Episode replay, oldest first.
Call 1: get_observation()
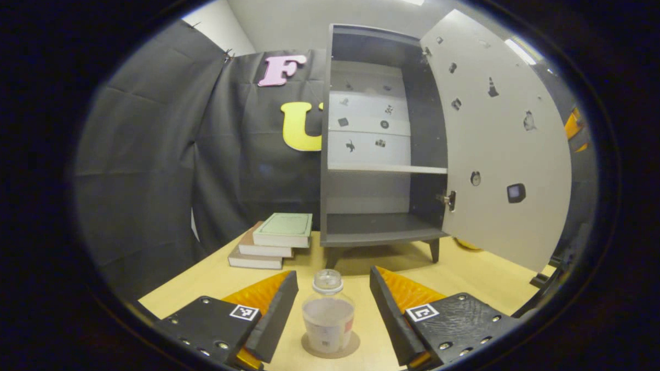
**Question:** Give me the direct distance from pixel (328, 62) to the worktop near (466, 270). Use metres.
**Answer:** 0.827 metres

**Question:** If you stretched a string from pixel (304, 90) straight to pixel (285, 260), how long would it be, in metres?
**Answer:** 0.990 metres

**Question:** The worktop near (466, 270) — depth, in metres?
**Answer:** 0.363 metres

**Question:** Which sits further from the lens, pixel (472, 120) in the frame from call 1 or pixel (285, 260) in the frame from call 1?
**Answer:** Pixel (285, 260) in the frame from call 1

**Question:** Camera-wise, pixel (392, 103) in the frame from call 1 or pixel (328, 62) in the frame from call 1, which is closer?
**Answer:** Pixel (328, 62) in the frame from call 1

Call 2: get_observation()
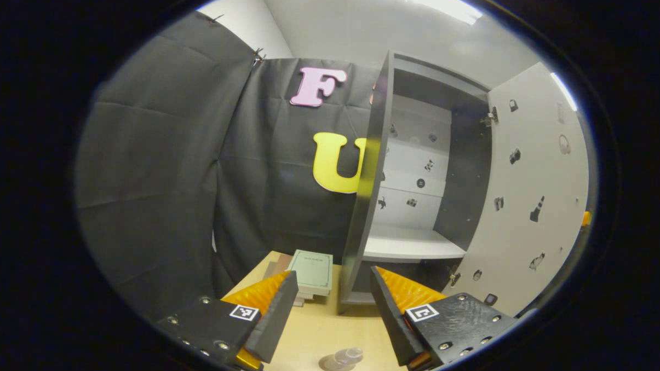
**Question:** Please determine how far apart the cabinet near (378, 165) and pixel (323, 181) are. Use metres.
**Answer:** 0.496 metres

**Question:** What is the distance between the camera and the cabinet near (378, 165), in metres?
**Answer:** 0.378 metres

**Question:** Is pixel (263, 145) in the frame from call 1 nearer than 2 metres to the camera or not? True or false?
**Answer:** True

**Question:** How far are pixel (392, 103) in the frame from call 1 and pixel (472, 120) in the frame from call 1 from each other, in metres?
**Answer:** 0.470 metres

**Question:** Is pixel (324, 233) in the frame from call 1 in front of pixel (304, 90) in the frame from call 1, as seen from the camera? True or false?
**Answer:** True

